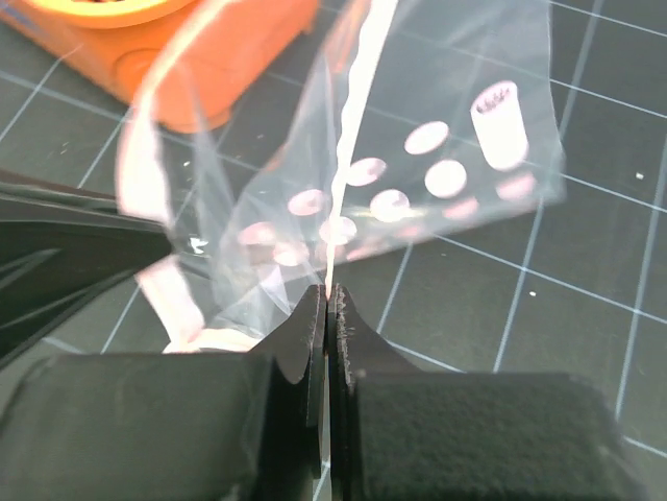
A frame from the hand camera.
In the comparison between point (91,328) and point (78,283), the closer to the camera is point (78,283).
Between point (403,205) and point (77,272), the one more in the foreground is point (77,272).
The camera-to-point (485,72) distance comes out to 0.434 meters.
